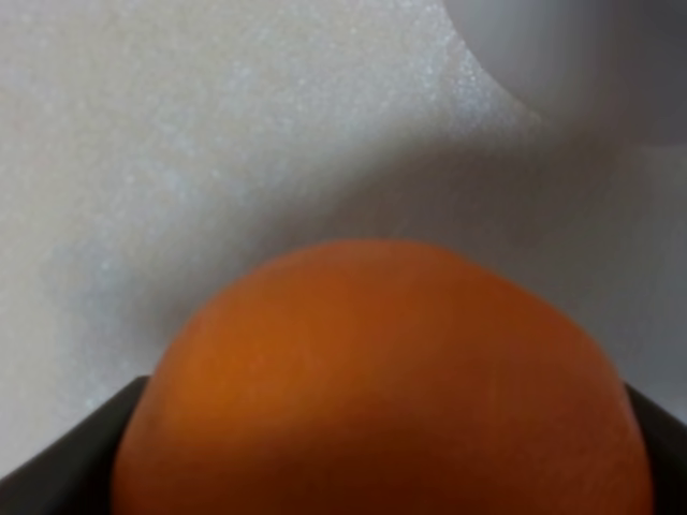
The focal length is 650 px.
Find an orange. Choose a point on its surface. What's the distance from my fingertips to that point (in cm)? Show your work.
Where the fingertips would meet: pixel (367, 420), depth: about 12.4 cm
Orange: pixel (376, 376), depth: about 7.2 cm
Ahead = object depth - fingertip depth = 7.2 - 12.4 = -5.2 cm
Right of the fingertips: about 0.0 cm
Down from the fingertips: about -1.7 cm
Total distance = sqrt(ahead^2 + right^2 + down^2) = sqrt((-5.2)^2 + 0.0^2 + (-1.7)^2) = 5.5 cm
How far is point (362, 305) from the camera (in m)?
0.078
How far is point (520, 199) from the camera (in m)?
0.150
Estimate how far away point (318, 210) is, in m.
0.146
